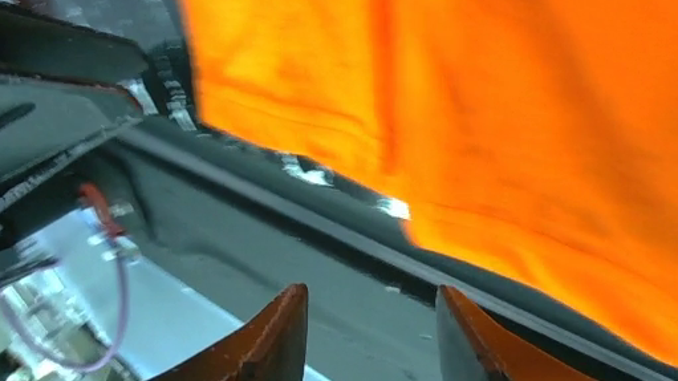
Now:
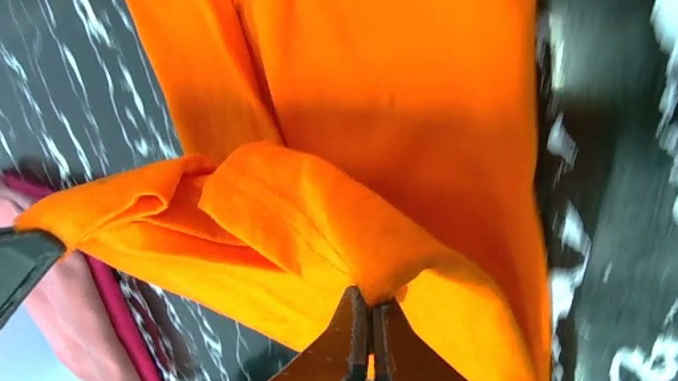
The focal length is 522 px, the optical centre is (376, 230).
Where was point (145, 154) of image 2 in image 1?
out of view
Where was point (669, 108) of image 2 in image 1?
out of view
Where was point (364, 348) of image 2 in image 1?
on the gripper
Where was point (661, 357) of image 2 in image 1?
out of view
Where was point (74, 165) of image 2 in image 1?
out of view
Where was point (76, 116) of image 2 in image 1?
out of view
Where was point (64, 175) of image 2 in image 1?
out of view
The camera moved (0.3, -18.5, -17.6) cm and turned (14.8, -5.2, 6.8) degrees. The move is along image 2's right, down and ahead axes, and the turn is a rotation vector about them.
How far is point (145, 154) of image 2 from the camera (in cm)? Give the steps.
Match in image 1: out of view, so can't triangulate
Estimated depth: about 35.2 cm
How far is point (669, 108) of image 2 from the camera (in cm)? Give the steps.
Match in image 1: out of view, so can't triangulate
Estimated depth: about 14.7 cm
